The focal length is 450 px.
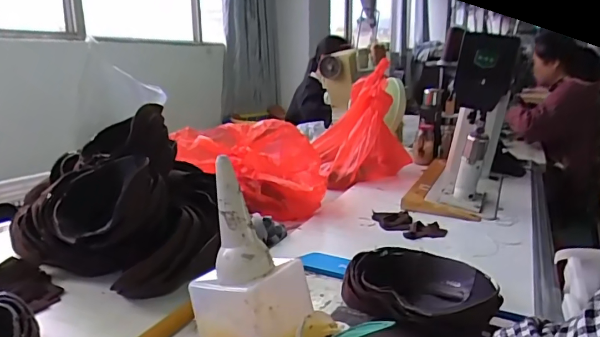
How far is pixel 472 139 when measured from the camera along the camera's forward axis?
3.961 feet

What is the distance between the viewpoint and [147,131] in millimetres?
891

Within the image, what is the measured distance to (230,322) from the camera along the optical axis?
0.530m

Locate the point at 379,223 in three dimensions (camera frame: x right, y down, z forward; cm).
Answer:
(19.5, 13.5, 109.6)

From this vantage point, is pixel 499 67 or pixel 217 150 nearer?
pixel 499 67

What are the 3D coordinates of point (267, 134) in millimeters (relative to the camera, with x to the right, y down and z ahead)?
(-95, -100, 1303)

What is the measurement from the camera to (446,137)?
5.834 ft

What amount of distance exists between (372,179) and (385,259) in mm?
853

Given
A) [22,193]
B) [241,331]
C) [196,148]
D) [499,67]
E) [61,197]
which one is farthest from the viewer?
[22,193]

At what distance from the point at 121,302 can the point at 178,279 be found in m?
0.093

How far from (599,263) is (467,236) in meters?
0.259

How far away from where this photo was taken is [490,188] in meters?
1.430

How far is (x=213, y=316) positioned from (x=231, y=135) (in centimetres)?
84.4

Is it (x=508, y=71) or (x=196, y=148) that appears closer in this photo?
(x=508, y=71)

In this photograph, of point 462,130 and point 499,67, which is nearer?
point 499,67

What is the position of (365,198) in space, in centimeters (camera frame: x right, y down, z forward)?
(18.9, 8.7, 128.1)

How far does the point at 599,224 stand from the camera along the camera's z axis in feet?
7.737

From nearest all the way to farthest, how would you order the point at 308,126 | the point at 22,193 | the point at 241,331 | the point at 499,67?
the point at 241,331 → the point at 499,67 → the point at 22,193 → the point at 308,126

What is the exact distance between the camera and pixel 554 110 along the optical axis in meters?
1.995

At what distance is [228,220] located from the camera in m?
0.548

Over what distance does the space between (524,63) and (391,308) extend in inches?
31.77

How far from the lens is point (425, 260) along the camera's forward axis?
2.337 ft

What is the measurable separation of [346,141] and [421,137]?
38.5cm
